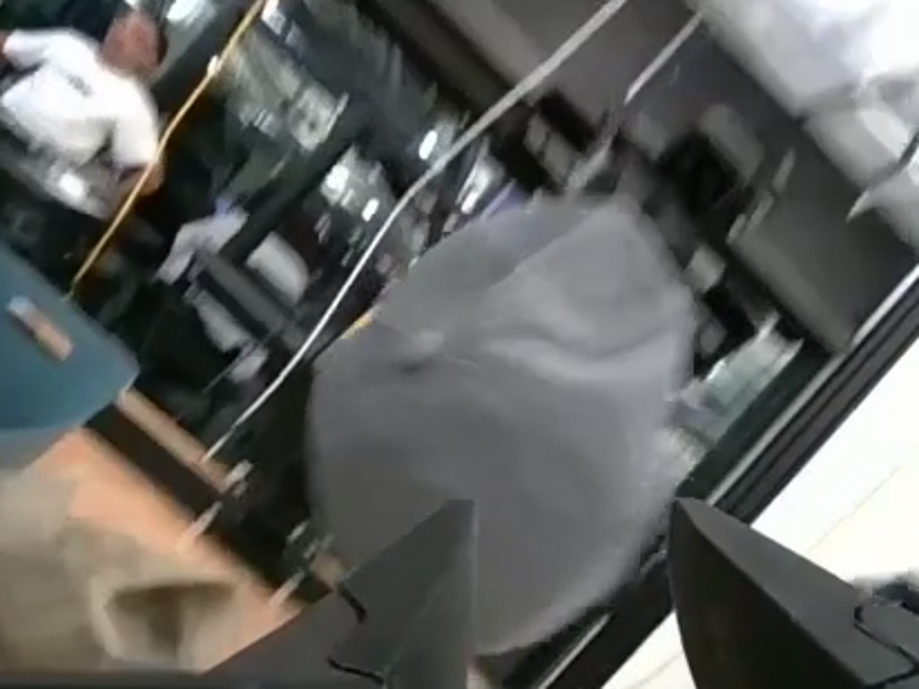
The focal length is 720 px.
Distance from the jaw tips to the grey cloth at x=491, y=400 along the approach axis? 0.196 m
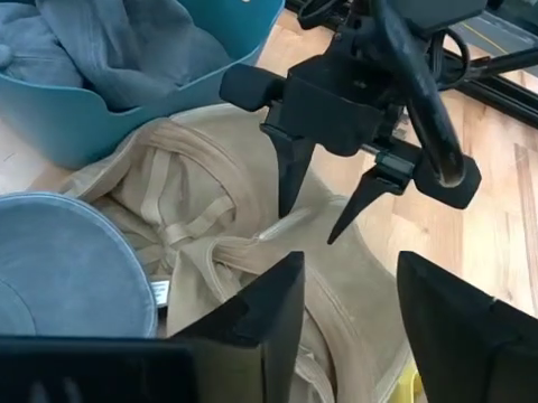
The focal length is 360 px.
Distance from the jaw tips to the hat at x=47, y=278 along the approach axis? 0.110 m
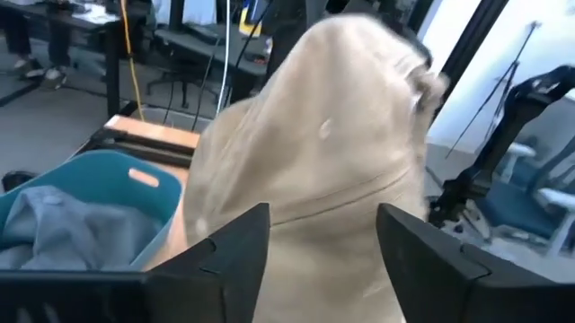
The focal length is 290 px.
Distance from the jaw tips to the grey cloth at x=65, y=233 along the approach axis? 0.192 m
